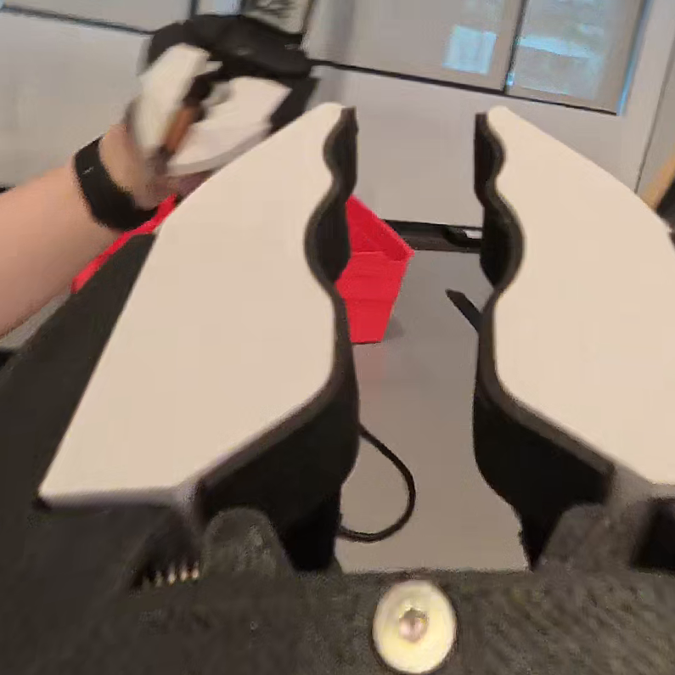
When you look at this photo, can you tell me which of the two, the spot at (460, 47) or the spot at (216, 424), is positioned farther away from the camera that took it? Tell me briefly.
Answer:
That's the spot at (460, 47).
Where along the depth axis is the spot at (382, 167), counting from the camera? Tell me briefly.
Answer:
323.3cm or so.
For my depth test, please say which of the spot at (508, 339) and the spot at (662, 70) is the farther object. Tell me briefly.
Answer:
The spot at (662, 70) is further away.
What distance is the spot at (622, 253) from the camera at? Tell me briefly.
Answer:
The camera is 8.7cm from the spot at (622, 253).
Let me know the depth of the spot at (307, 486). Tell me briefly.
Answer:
Looks like 8.1cm.
